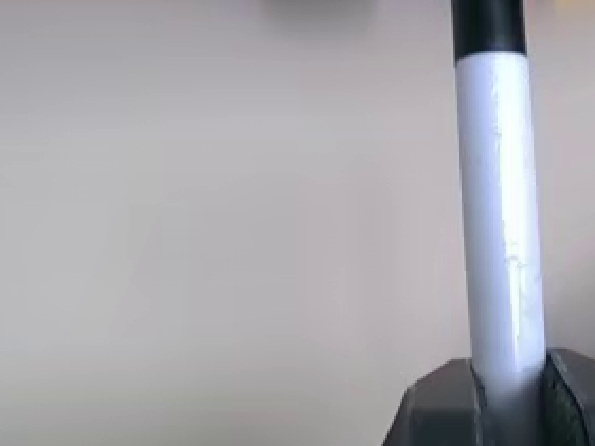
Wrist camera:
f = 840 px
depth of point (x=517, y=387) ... 8.9 centimetres
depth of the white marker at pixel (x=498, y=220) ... 9.5 centimetres
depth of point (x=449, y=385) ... 8.5 centimetres
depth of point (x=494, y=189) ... 9.5 centimetres
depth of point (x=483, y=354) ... 9.2 centimetres
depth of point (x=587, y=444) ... 6.9 centimetres
